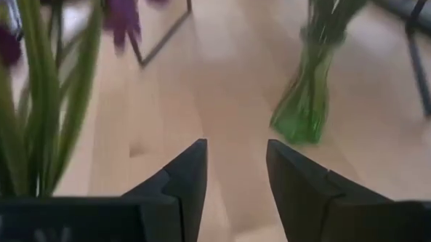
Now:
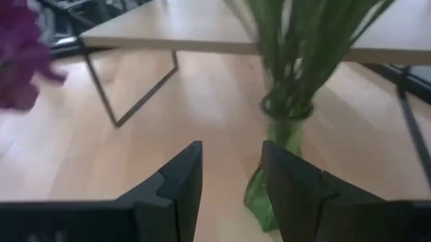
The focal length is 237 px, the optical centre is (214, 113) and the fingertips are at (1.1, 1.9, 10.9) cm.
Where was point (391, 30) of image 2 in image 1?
out of view
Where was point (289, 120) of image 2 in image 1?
[323, 46]
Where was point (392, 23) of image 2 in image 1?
out of view
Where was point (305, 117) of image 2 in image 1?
[339, 43]
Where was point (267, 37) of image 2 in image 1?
out of view
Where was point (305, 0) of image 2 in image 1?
out of view
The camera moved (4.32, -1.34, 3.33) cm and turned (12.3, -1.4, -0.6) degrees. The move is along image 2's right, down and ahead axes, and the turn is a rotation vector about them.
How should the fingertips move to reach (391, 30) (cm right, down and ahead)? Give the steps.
In image 1: out of view, so can't triangulate
Estimated depth: about 19.6 cm
Right of the camera: about 14.9 cm
Down from the camera: about -7.0 cm
From the fingertips = (right, down, depth) - fingertips = (14.9, -7.0, 19.6) - (1.1, 1.9, 10.9) = (13.8, -8.9, 8.7) cm
Is that point where the fingertips would close? no
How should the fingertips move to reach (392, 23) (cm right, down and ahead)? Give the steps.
In image 1: out of view, so can't triangulate
Estimated depth: about 20.7 cm
Right of the camera: about 15.8 cm
Down from the camera: about -8.0 cm
From the fingertips = (right, down, depth) - fingertips = (15.8, -8.0, 20.7) - (1.1, 1.9, 10.9) = (14.7, -9.9, 9.8) cm
Is that point where the fingertips would close? no
